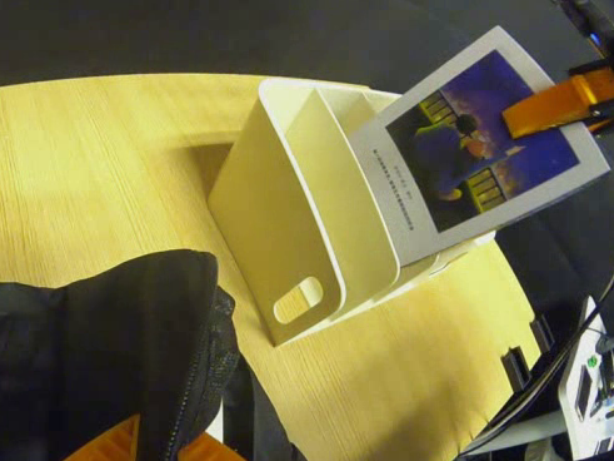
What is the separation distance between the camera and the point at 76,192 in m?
0.409

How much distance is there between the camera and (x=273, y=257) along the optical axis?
412 mm

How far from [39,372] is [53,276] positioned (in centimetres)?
12.5

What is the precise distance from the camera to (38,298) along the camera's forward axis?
282mm

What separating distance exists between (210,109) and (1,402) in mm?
563

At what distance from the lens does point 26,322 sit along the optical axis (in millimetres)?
263

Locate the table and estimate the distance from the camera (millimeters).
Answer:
[50,173], 404 millimeters

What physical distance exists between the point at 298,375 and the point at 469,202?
274mm

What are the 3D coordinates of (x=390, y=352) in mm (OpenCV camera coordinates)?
(126, 180, 524)

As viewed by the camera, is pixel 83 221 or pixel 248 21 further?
pixel 248 21

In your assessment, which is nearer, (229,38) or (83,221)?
(83,221)

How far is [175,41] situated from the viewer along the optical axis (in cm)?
54.0

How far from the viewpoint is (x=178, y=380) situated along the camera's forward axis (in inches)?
4.59

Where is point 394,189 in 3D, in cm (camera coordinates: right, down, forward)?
(9.6, -4.9, 42.3)

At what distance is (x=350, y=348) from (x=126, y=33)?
1.874 feet

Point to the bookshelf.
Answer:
[318,212]

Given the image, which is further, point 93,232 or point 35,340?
point 93,232

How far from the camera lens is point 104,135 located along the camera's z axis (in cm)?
48.1

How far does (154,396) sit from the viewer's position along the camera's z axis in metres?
0.115

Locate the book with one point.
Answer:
(479, 149)
